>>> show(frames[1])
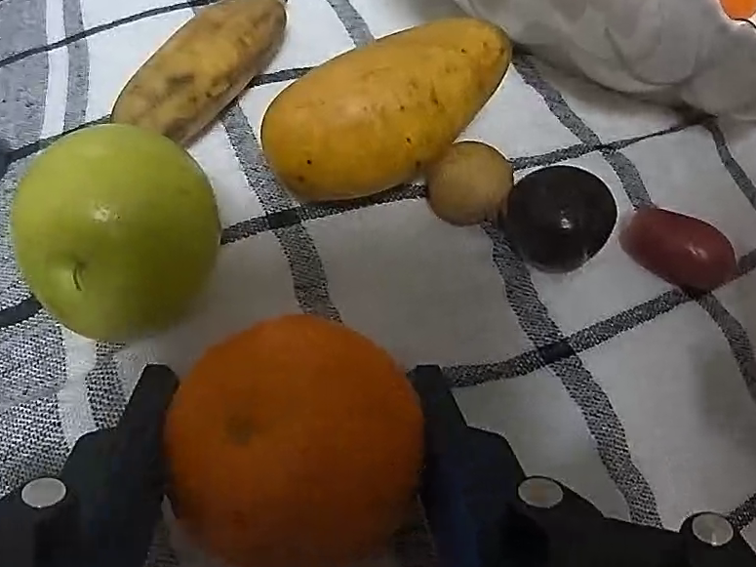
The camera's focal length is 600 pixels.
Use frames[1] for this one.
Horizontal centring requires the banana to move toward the right.
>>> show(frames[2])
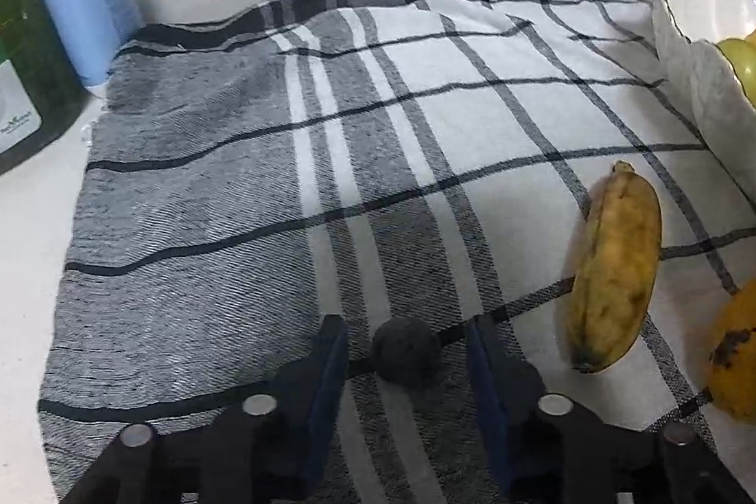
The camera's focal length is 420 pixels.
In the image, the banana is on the right.
